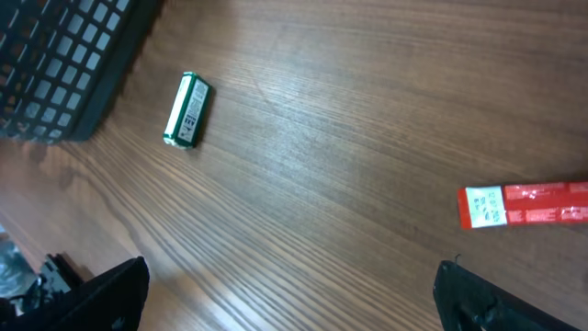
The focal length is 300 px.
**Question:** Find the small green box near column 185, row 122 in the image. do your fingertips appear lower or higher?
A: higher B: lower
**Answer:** B

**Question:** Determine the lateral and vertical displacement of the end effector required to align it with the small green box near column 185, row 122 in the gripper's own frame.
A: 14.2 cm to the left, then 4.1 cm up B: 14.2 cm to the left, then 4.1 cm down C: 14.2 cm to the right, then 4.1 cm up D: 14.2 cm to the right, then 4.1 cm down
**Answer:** B

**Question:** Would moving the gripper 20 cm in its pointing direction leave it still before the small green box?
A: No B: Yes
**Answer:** B

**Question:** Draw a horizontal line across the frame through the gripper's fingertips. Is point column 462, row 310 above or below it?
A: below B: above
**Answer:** A

